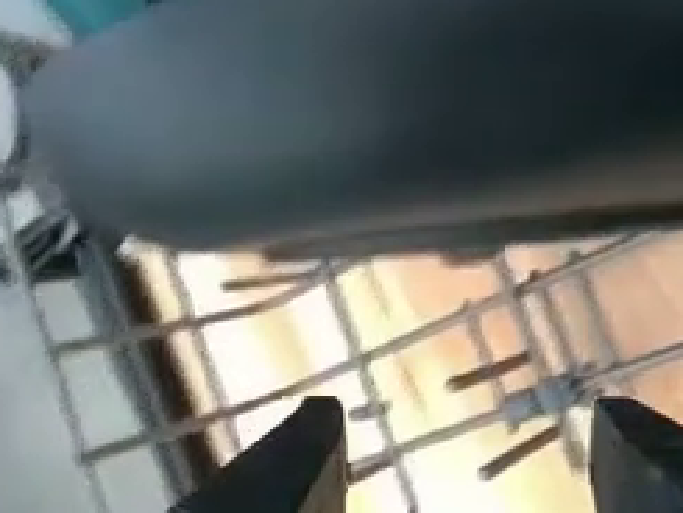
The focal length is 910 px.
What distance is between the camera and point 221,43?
10.5 cm

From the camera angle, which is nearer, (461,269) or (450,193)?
(450,193)

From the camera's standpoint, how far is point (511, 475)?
0.33 meters

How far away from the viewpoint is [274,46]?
0.334 feet

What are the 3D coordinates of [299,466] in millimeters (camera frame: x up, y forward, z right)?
(-19, 82, -4)

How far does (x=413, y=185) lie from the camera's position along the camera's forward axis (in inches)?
4.16

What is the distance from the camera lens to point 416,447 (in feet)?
1.18

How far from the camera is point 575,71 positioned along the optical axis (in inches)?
3.65

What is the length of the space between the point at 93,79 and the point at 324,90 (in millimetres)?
34

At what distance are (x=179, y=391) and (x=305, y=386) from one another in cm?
8.6

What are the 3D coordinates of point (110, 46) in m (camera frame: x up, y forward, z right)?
(0.026, 0.113, -0.028)

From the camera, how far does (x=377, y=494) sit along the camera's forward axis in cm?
37.7

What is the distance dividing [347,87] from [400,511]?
0.30 m

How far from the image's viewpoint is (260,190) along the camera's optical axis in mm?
112

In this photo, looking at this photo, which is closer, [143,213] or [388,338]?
[143,213]

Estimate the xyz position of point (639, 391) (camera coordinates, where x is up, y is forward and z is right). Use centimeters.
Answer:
(-4.6, 29.8, 10.1)

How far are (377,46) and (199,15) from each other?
22mm

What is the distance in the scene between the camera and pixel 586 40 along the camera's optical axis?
0.09m

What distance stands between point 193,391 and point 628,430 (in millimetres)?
370

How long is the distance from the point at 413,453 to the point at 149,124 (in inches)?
10.69

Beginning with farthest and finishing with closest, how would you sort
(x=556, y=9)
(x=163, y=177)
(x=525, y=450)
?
1. (x=525, y=450)
2. (x=163, y=177)
3. (x=556, y=9)

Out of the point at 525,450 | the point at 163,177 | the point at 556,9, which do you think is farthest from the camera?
the point at 525,450

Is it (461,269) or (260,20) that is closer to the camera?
(260,20)
